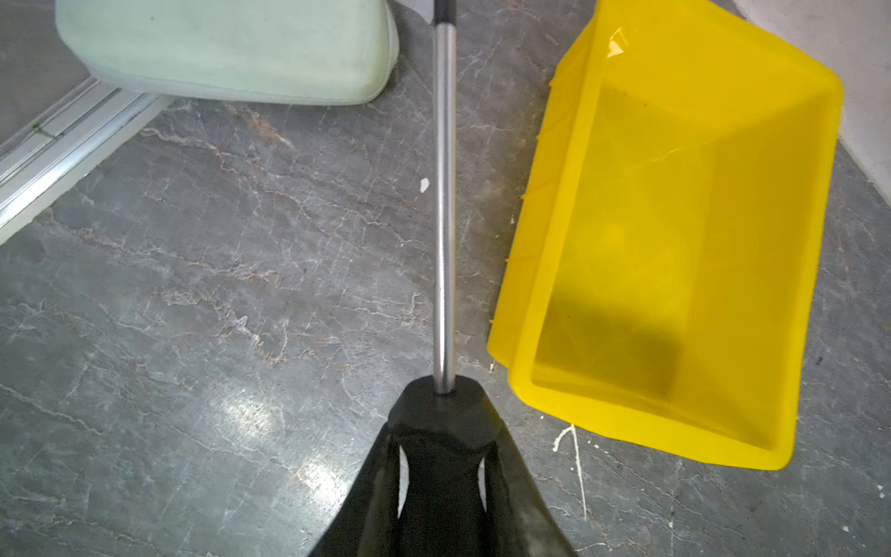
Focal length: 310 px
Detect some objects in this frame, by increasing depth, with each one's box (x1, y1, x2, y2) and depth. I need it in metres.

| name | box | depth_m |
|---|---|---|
| light green cushion | [56, 0, 398, 104] | 0.184 |
| yellow plastic bin | [489, 0, 842, 469] | 0.251 |

